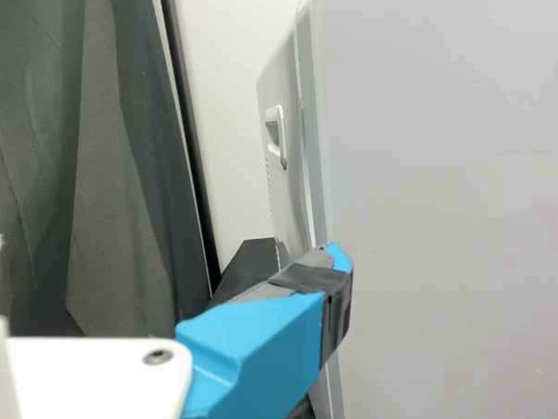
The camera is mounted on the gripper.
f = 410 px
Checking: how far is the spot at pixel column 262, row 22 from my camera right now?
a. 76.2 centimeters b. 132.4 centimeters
a.

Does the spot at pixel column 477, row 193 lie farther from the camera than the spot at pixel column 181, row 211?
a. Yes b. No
b.

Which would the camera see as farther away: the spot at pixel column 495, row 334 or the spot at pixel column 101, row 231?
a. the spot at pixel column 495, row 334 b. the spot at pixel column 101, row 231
b.

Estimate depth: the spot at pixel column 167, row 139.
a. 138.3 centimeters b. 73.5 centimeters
b.

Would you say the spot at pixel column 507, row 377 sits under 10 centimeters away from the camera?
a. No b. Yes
a.

